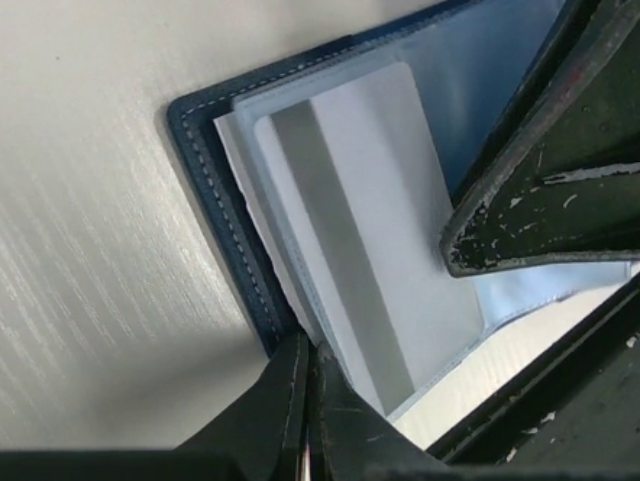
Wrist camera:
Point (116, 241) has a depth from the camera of 129 millimetres.
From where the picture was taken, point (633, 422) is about 232 millimetres away.
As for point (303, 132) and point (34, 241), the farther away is point (303, 132).
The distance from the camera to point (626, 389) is 230 millimetres.
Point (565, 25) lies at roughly 141 millimetres from the camera.
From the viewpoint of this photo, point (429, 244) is 165 millimetres away.
